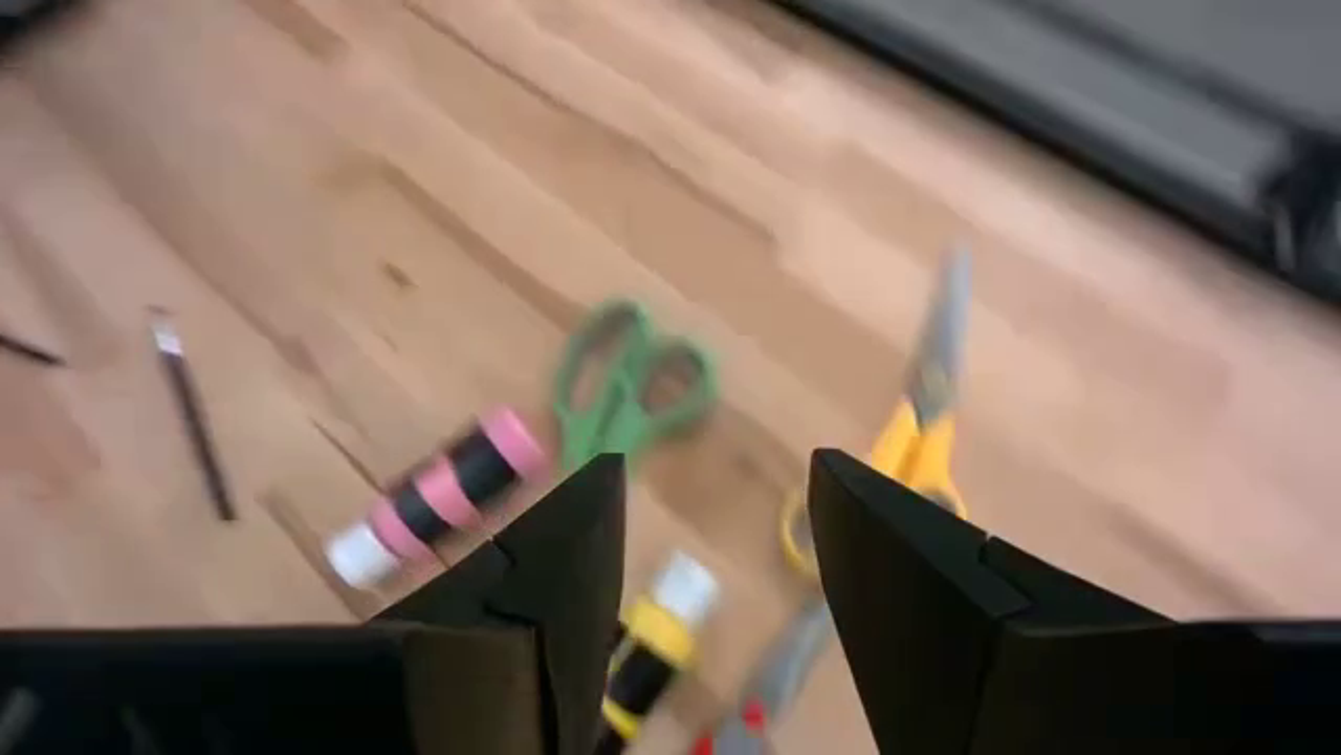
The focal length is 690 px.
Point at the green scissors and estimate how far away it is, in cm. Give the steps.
Location: (617, 426)
Endpoints: (555, 391), (713, 368)
Size in pixels = √((713 − 555)² + (391 − 368)²) = 160 px
Actual size ≈ 7.8 cm
Distance from the camera = focal length × actual size ÷ size in pixels = 690 × 7.8 ÷ 160 = 33.6 cm
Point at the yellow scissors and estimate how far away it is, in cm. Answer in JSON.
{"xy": [910, 454], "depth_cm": 30.4}
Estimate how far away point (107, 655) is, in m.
0.04
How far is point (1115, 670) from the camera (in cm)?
4.4
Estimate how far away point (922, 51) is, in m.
0.38
